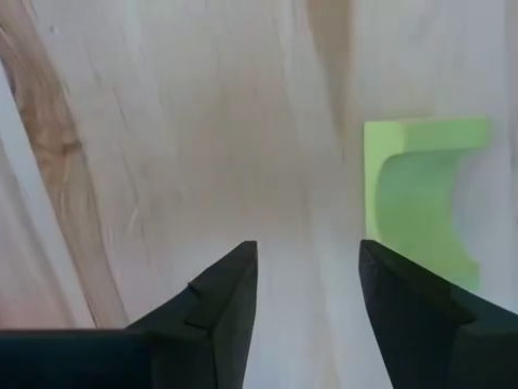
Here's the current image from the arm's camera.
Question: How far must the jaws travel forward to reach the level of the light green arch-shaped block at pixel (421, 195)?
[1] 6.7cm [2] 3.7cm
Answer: [2] 3.7cm

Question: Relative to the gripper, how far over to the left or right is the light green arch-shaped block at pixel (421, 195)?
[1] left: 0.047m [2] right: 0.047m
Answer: [2] right: 0.047m

